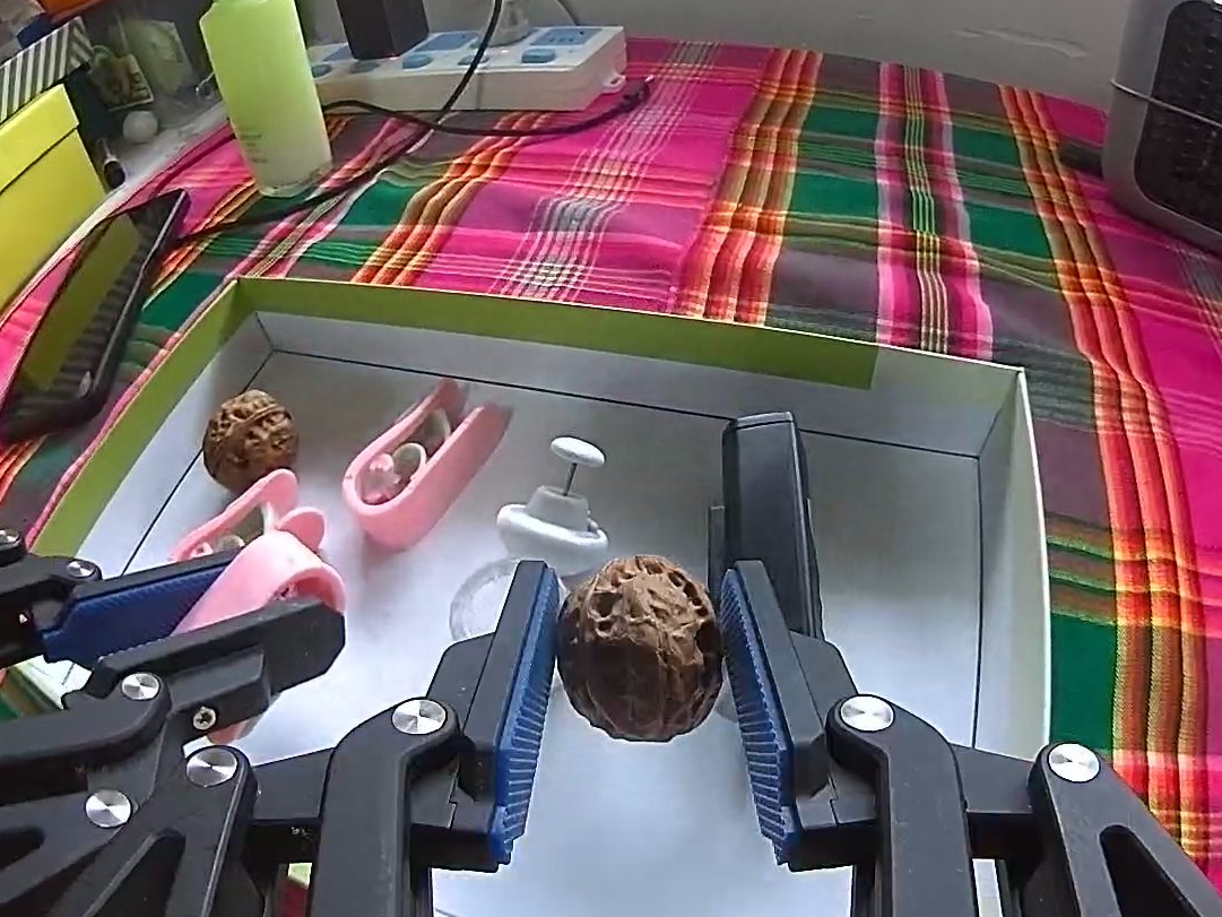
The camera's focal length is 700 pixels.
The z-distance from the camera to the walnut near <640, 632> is 10.3 centimeters.
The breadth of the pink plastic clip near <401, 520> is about 2.5 centimeters.
